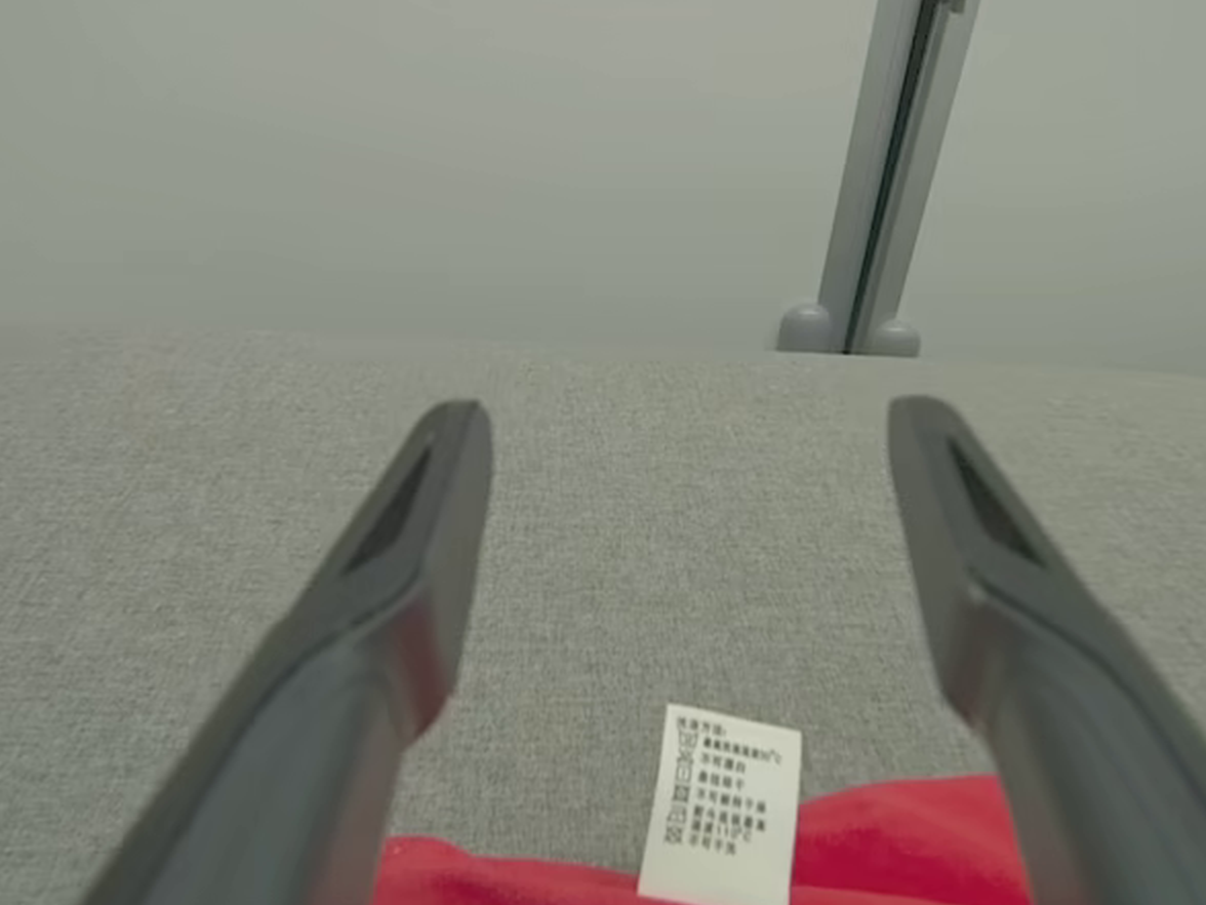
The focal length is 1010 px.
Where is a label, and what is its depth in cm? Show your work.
Location: (720, 815)
Edges: (652, 801), (795, 825)
Apparent span = √((795 − 652)² + (825 − 801)²) = 145 px
Physical span ≈ 2.6 cm
Depth = focal length × physical span / apparent span = 1010 × 2.6 / 145 = 18.1 cm
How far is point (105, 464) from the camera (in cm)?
31.7
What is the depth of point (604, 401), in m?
0.39
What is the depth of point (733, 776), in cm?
17.9
